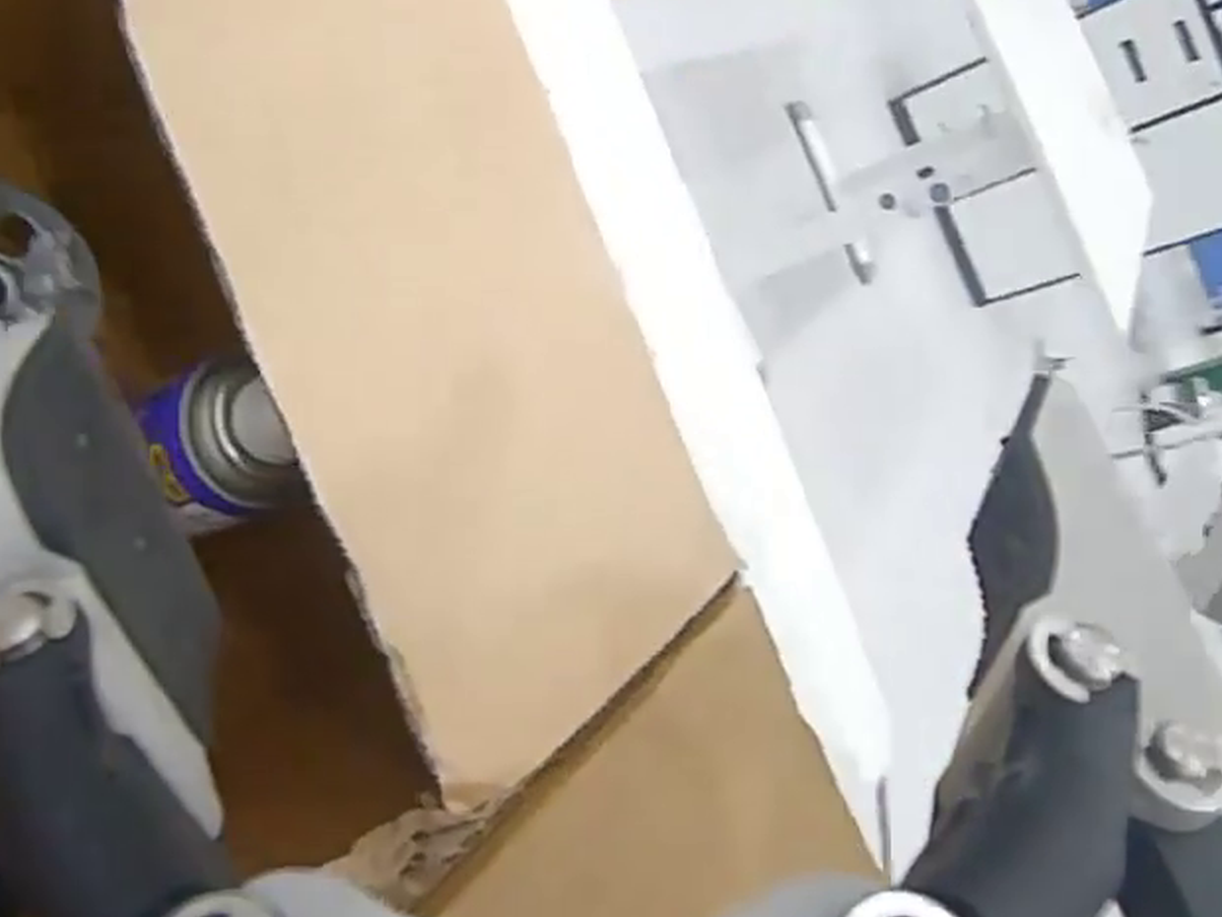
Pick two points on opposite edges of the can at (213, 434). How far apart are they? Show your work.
True span ≈ 4.1 cm
Opposite edges: (183, 370), (252, 517)
Span in the image = √((252 - 183)² + (517 - 370)²) = 162 px
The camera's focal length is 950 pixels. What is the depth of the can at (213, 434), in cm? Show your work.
Distance from the camera = focal length · true span / span in the image = 950 · 4.1 / 162 = 24.0 cm
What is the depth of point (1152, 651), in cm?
8.6
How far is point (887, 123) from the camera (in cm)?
279.2
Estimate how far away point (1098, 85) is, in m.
1.855
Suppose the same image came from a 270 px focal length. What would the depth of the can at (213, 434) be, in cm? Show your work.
Distance from the camera = focal length · true span / span in the image = 270 · 4.1 / 162 = 6.8 cm
